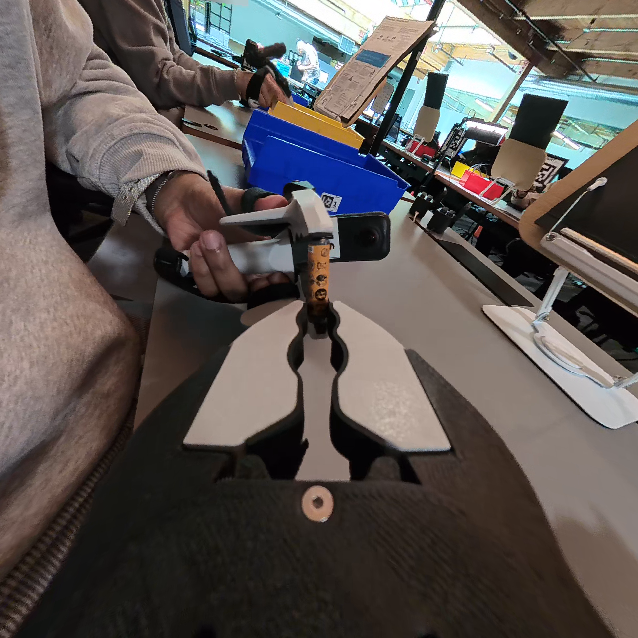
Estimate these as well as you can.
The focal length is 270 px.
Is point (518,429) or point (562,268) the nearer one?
Point (518,429).
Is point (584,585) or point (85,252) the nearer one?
Point (584,585).
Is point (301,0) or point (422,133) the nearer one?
Point (422,133).
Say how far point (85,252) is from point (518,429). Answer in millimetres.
Around 1378 mm.
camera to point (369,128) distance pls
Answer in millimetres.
Around 4014 mm.
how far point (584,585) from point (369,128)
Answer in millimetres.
Around 4926 mm.
